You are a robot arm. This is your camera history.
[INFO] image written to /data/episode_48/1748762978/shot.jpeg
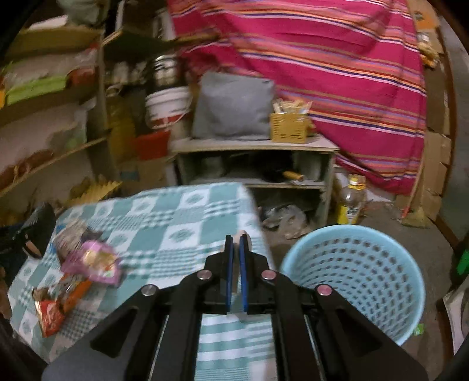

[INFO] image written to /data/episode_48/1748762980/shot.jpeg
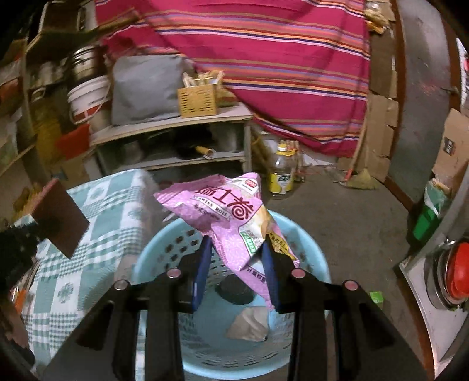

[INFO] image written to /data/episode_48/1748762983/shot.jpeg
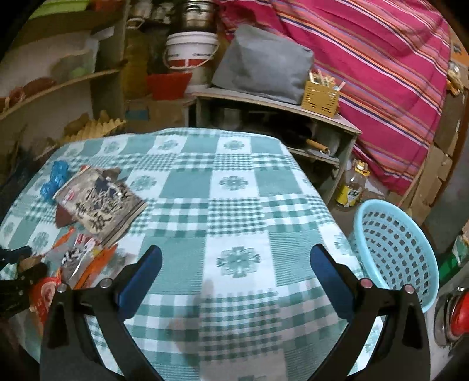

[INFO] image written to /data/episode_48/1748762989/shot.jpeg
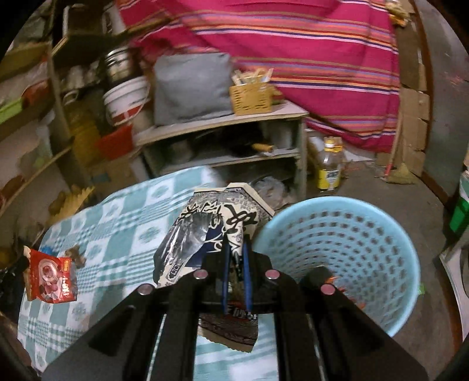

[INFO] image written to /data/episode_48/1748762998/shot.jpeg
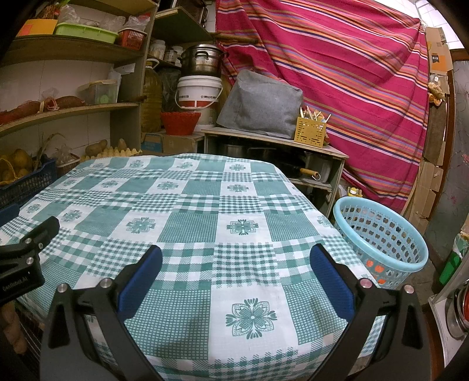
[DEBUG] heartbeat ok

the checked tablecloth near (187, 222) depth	27cm
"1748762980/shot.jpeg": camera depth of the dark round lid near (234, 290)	33cm
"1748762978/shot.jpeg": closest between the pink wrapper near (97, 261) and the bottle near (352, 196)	the pink wrapper
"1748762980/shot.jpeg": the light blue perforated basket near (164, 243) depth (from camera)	25cm
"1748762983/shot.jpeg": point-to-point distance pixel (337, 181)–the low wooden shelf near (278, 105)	47cm
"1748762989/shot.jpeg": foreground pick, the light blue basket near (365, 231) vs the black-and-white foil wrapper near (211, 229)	the black-and-white foil wrapper
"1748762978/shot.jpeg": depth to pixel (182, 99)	94cm
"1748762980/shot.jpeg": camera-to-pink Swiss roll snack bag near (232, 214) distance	11cm
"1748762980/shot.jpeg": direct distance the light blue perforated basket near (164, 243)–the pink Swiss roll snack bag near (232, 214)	18cm
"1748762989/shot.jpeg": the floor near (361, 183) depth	103cm
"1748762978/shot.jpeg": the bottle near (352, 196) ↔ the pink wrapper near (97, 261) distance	114cm
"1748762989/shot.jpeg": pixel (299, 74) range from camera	81cm
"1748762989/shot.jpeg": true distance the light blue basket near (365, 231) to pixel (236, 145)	65cm
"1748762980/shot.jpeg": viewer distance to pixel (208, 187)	12cm
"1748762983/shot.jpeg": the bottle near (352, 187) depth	95cm
